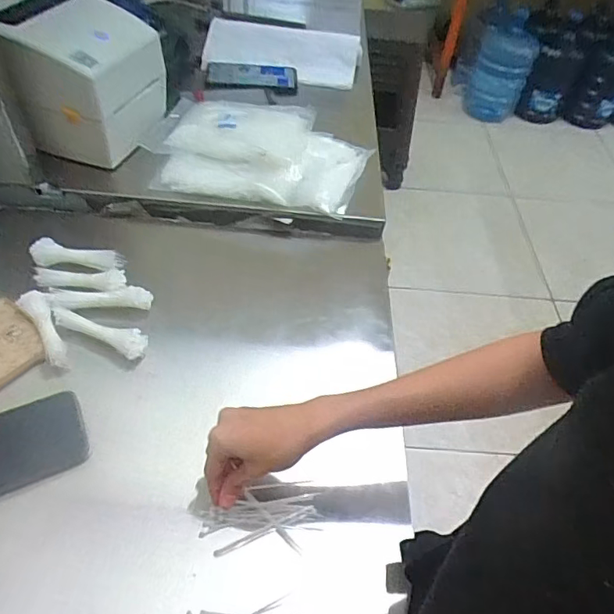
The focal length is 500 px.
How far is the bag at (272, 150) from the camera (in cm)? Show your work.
Endpoints: (144, 138), (364, 171)
Physical size ≈ 34.9 cm
Apparent size = √((364 − 144)² + (171 − 138)²) = 222 px
Distance from the camera = focal length × physical size ÷ apparent size = 500 × 34.9 ÷ 222 = 78.6 cm
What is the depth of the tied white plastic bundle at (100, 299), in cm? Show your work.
Endpoints: (46, 297), (154, 298)
Physical size ≈ 12.8 cm
Apparent size = √((154 − 46)² + (298 − 297)²) = 108 px
Distance from the camera = focal length × physical size ÷ apparent size = 500 × 12.8 ÷ 108 = 59.3 cm
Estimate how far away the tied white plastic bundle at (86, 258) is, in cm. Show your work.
Endpoints: (29, 249), (123, 267)
Physical size ≈ 12.4 cm
Apparent size = √((123 − 29)² + (267 − 249)²) = 96 px
Distance from the camera = focal length × physical size ÷ apparent size = 500 × 12.4 ÷ 96 = 64.6 cm
